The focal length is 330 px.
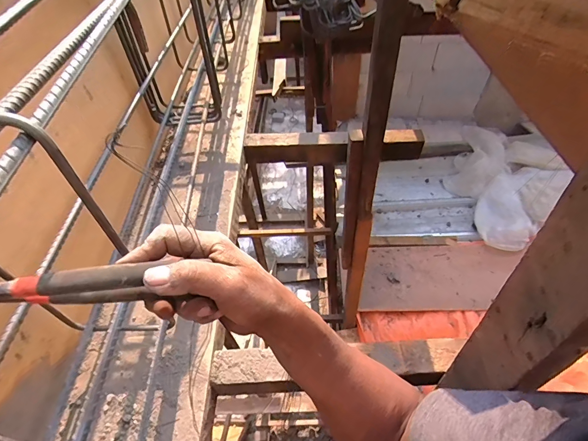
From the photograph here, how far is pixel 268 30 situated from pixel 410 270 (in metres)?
1.404

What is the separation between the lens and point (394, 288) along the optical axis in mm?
1657

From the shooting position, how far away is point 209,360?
500 mm

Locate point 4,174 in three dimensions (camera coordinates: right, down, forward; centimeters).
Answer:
(-18.1, -2.9, 20.8)

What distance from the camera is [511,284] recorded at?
0.283m

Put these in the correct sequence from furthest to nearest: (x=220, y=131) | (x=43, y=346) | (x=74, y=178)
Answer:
(x=220, y=131)
(x=43, y=346)
(x=74, y=178)

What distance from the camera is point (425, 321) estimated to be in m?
1.560

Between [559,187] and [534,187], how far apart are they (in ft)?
0.393

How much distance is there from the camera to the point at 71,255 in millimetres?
570

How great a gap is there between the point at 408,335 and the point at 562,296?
4.613ft

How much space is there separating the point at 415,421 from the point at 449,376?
14.0 cm

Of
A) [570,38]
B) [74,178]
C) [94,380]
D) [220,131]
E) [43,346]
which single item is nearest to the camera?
[570,38]

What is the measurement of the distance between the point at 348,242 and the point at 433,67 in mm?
2005

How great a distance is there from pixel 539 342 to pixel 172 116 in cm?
78.2

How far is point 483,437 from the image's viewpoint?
261 mm

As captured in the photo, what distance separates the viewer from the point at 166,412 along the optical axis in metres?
0.457

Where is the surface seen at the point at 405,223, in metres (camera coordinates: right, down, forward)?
(0.658, 0.015, 1.962)

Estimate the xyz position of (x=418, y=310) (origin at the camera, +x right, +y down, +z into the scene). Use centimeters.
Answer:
(60.3, 43.7, 160.4)

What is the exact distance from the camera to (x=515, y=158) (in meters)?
2.030

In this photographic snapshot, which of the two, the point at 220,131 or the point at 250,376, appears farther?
the point at 220,131

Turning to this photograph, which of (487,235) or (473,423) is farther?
(487,235)

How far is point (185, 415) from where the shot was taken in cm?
45.3

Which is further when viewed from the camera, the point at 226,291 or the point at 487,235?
the point at 487,235
